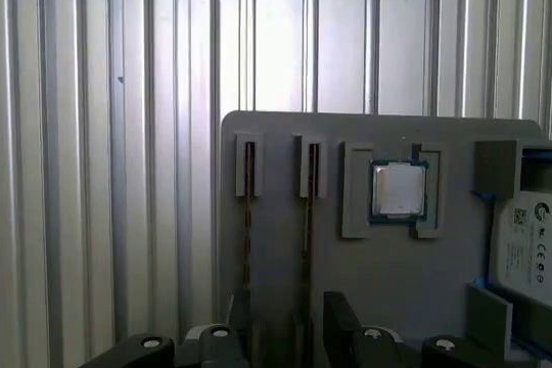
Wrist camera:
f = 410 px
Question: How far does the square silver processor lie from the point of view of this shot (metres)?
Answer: 0.239m

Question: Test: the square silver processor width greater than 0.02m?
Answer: yes

